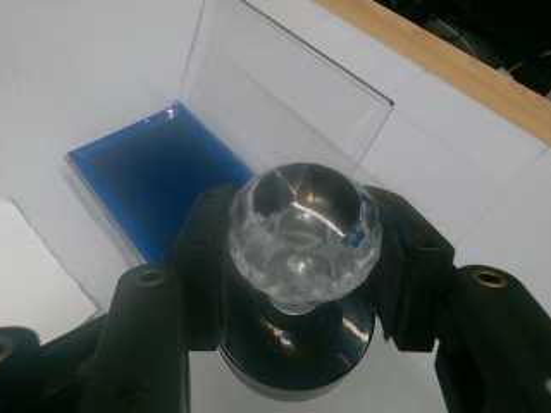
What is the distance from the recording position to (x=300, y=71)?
202mm

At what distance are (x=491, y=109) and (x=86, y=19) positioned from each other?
390 mm

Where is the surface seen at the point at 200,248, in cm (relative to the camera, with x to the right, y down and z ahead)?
(-1.5, 0.8, 7.5)

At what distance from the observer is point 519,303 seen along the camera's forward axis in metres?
0.06

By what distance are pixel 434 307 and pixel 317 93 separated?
5.85 inches

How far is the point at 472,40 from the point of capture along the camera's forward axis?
172.2cm

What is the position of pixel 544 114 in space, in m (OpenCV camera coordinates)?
(0.260, -0.089, 0.365)

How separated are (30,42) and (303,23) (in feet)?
0.83

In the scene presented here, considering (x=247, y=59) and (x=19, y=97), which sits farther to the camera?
(x=19, y=97)

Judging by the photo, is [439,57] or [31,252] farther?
[439,57]

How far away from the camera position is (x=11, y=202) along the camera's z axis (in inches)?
8.85

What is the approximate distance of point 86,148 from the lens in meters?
0.23

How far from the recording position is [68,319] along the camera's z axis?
0.619 ft

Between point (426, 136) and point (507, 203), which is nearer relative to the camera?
point (507, 203)

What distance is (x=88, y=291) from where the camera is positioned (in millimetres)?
199

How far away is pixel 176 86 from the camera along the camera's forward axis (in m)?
0.30

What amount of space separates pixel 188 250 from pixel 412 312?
1.88 inches
